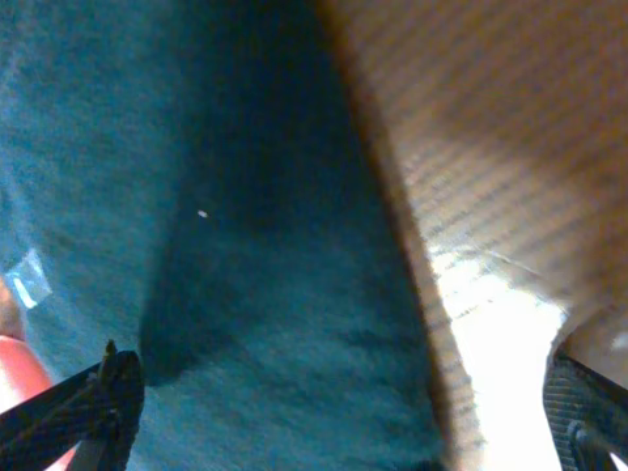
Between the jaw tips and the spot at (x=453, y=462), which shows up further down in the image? the spot at (x=453, y=462)
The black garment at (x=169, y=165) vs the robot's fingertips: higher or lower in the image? higher
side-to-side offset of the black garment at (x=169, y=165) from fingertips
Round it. 5cm left
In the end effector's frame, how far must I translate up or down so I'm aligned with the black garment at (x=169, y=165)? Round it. 4cm up
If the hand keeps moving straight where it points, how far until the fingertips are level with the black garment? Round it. about 4cm
